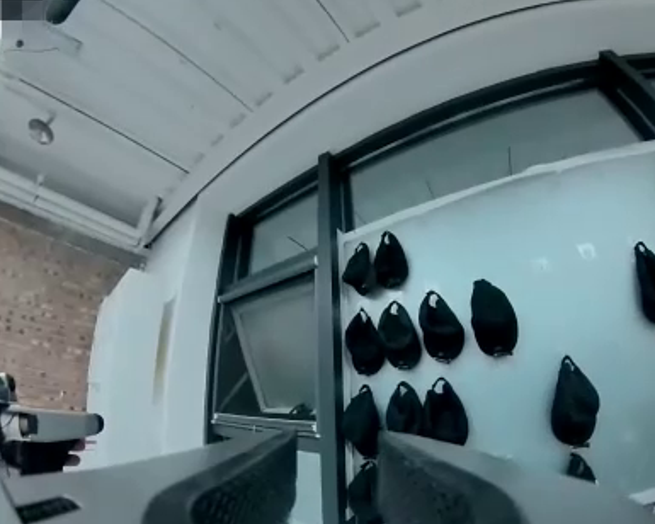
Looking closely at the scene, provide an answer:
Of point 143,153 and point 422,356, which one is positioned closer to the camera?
point 422,356

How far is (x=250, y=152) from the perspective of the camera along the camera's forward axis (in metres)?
1.617

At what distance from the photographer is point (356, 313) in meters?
1.124

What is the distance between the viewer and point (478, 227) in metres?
0.951

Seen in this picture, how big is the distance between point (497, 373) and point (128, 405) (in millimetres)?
1706

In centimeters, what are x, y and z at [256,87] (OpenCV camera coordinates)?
(-44.1, -109.8, 147.9)

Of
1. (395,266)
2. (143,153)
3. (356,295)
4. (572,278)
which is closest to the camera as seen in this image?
(572,278)

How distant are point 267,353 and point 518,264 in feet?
4.682

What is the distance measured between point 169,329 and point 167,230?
47.97 inches

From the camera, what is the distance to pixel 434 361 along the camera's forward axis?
0.850 m

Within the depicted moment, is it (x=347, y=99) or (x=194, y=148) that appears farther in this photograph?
(x=194, y=148)

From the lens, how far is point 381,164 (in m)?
1.534

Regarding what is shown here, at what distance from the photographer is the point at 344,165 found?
161.6 cm

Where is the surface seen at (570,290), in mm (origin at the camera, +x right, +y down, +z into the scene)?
(815, 61, 664)

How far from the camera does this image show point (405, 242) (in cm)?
112.8

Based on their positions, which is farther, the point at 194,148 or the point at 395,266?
the point at 194,148

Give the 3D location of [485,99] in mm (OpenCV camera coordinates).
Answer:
(817, -895, 1161)

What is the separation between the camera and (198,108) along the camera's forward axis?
5.084 ft

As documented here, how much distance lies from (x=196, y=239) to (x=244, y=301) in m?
0.579

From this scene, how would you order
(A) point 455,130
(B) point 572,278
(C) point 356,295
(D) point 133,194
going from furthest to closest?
(D) point 133,194 > (A) point 455,130 > (C) point 356,295 > (B) point 572,278

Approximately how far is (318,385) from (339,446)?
25.7cm

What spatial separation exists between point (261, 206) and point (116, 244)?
1545 millimetres

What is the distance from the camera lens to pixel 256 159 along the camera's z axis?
1.625 metres
